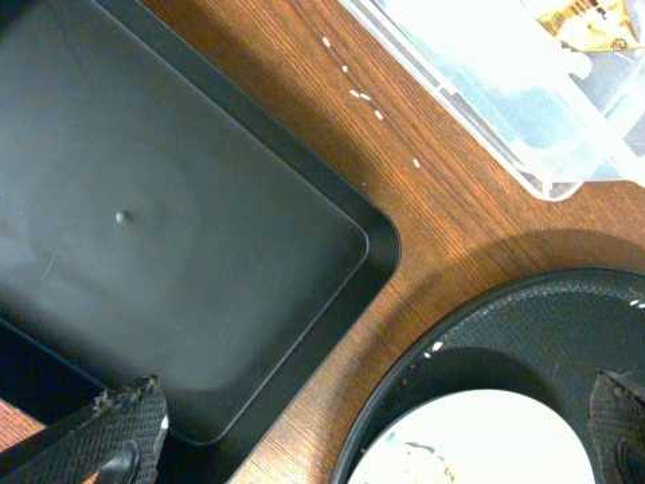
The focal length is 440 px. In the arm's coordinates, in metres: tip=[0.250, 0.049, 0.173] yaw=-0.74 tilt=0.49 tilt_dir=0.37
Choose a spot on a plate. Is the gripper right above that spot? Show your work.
Plate: pixel (489, 437)
Spot straight below the gripper: (310, 290)
Gap right in the image ≈ 0.121 m
Gap up in the image ≈ -0.103 m
Image right, in the arm's axes = (cos(yaw), sin(yaw)) = (cos(-0.74), sin(-0.74)) = (0.738, -0.674)
Image up, in the arm's axes = (-sin(yaw), cos(yaw)) = (0.674, 0.738)
Move = gap right · image right + gap up · image up = 0.121 · (0.738, -0.674) + (-0.103) · (0.674, 0.738) = (0.020, -0.158) m
New position = tip + move = (0.250, 0.049) + (0.020, -0.158) = (0.270, -0.109) m
Distance to move = √(0.020² + (-0.158)²) = 0.159 m
Lined up (within 0.02 m)? 0.159 ≥ 0.02, so no
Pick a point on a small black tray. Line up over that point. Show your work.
Small black tray: pixel (126, 230)
Spot straight below the gripper: (310, 290)
Gap right in the image ≈ -0.105 m
Gap up in the image ≈ 0.036 m
Image right, in the arm's axes = (cos(yaw), sin(yaw)) = (cos(-0.74), sin(-0.74)) = (0.738, -0.674)
Image up, in the arm's axes = (-sin(yaw), cos(yaw)) = (0.674, 0.738)
Move = gap right · image right + gap up · image up = -0.105 · (0.738, -0.674) + 0.036 · (0.674, 0.738) = (-0.053, 0.097) m
New position = tip + move = (0.250, 0.049) + (-0.053, 0.097) = (0.197, 0.146) m
Distance to move = √((-0.053)² + 0.097²) = 0.111 m
Already lined up (within 0.02 m)? 0.111 ≥ 0.02, so no
